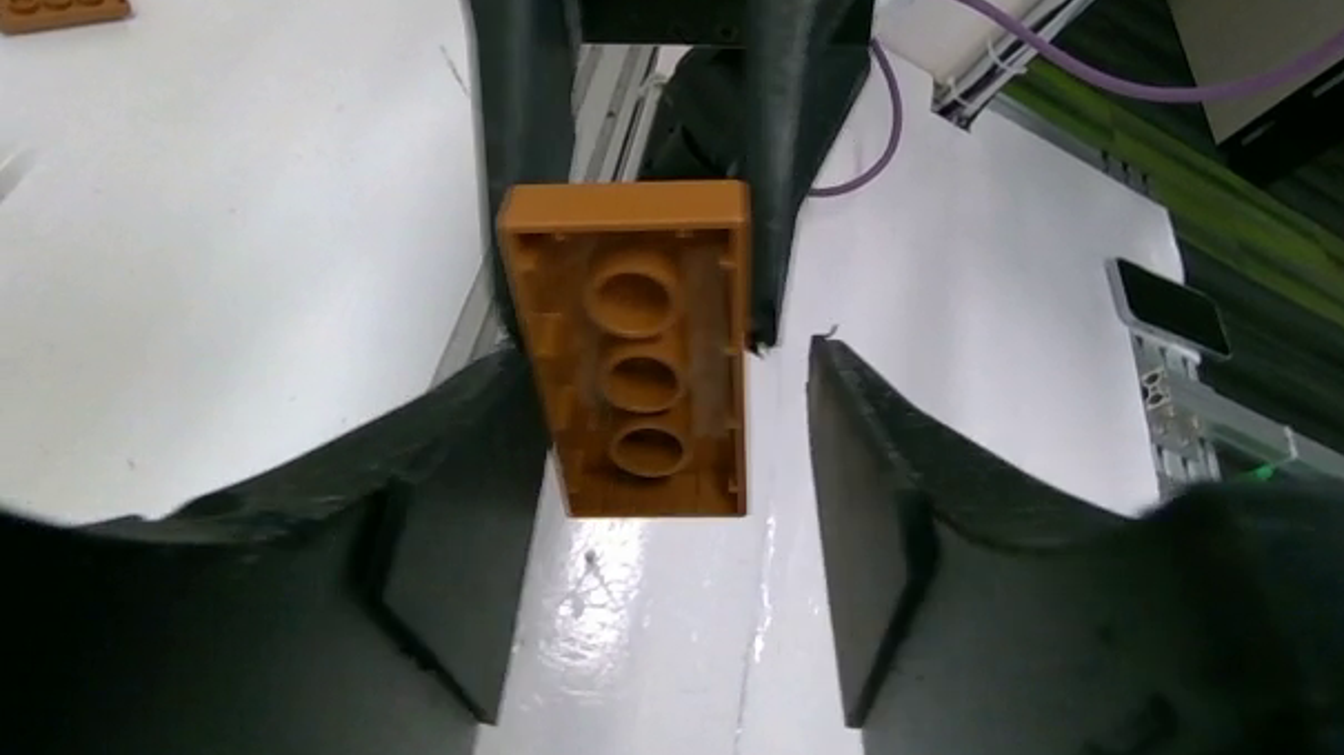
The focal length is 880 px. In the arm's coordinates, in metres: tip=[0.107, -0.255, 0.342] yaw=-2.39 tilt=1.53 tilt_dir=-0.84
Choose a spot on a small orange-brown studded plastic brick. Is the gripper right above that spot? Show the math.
Small orange-brown studded plastic brick: at (629, 274)
Where the gripper would land: (675, 351)
Error right in the image ≈ -0.016 m
Error up in the image ≈ -0.003 m
Image right, in the arm's axes = (cos(yaw), sin(yaw)) = (cos(-2.39), sin(-2.39)) = (-0.731, -0.683)
Image up, in the arm's axes = (-sin(yaw), cos(yaw)) = (0.683, -0.731)
Move = error right × image right + error up × image up = -0.016 × (-0.731, -0.683) + (-0.003) × (0.683, -0.731) = (0.010, 0.013) m
New position = tip + move = (0.107, -0.255) + (0.010, 0.013) = (0.117, -0.242) m
Length of the move = √(0.010² + 0.013²) = 0.016 m
Lined up (within 0.02 m)? 0.016 < 0.02, so yes
